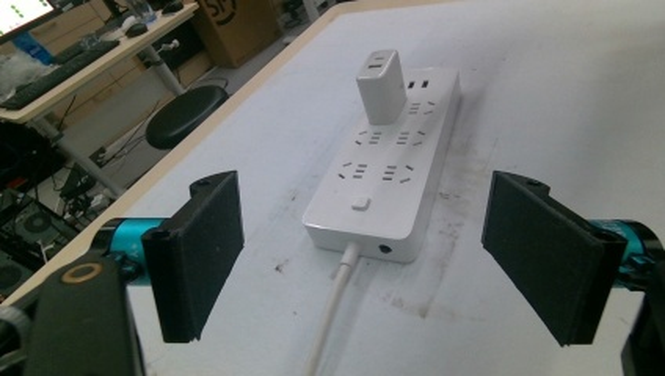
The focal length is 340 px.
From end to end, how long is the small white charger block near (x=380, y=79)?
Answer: Approximately 6.4 cm
